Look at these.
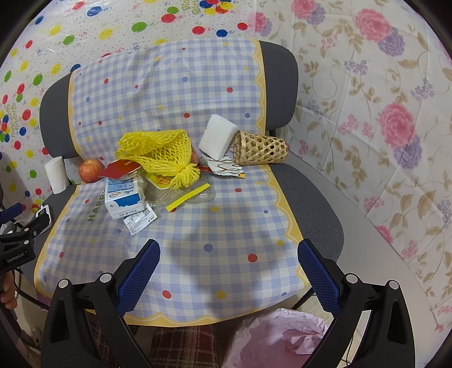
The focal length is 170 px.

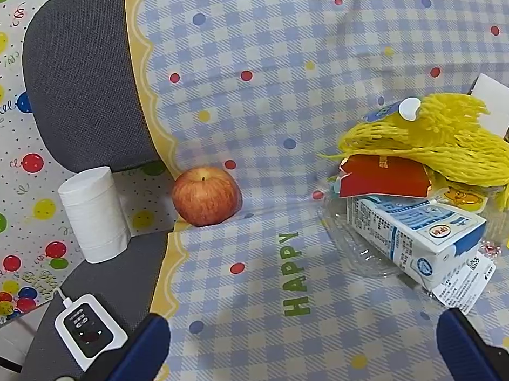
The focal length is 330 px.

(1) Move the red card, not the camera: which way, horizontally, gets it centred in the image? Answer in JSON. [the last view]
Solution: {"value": "left"}
